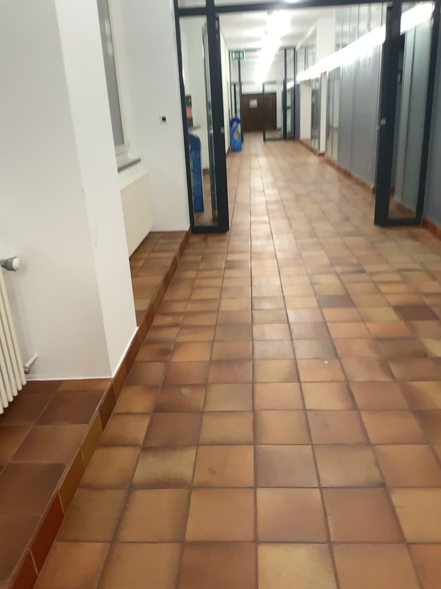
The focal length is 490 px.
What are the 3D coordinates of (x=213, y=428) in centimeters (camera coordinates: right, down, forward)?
(-3, 64, 222)

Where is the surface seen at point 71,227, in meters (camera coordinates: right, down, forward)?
(-0.68, -0.28, 2.23)

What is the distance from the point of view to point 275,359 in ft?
9.09

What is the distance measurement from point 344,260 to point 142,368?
2325 millimetres

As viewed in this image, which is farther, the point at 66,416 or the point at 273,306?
the point at 273,306

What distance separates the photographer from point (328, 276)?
398 cm

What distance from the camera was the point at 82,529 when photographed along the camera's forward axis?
1714 mm

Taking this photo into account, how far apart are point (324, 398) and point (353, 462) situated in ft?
1.52

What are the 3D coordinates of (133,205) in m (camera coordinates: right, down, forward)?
(-0.79, -0.76, 4.45)

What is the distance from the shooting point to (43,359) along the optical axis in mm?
2490

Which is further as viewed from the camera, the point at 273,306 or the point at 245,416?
the point at 273,306

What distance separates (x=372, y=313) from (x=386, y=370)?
2.50 ft

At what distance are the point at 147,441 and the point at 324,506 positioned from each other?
2.66ft

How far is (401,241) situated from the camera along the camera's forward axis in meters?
4.80

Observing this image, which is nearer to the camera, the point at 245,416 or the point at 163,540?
the point at 163,540

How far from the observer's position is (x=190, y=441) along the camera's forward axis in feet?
7.00

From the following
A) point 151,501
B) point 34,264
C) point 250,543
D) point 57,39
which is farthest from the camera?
point 34,264

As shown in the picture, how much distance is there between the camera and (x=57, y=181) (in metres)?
2.16

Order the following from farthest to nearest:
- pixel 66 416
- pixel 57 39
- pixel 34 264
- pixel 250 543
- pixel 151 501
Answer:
pixel 34 264 > pixel 66 416 > pixel 57 39 > pixel 151 501 > pixel 250 543

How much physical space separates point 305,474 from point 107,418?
97 cm

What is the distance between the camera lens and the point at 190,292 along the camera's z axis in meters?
3.82

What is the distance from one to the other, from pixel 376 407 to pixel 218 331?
1193 millimetres

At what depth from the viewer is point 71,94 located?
212cm
